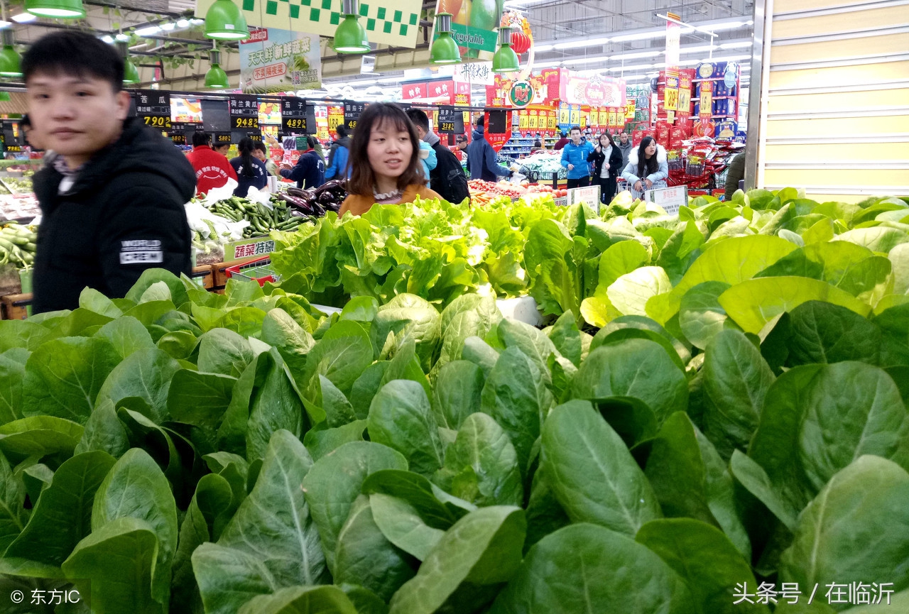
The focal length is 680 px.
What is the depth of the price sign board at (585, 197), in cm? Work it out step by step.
Edges: (567, 199), (600, 199)
Physical size ~ 12.6 cm
Apparent size = 600 - 567 = 33 px
Distance from the camera = focal length * physical size / apparent size = 680 * 12.6 / 33 = 259.6 cm
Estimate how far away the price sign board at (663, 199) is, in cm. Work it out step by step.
Edges: (645, 200), (687, 194)
Physical size ~ 17.8 cm
Apparent size = sqrt((687 - 645)**2 + (200 - 194)**2) = 42 px
Distance from the camera = focal length * physical size / apparent size = 680 * 17.8 / 42 = 288.2 cm
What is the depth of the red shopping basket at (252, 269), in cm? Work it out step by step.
Edges: (225, 275), (270, 261)
Physical size ~ 24.7 cm
Apparent size = sqrt((270 - 225)**2 + (275 - 261)**2) = 47 px
Distance from the camera = focal length * physical size / apparent size = 680 * 24.7 / 47 = 357.4 cm
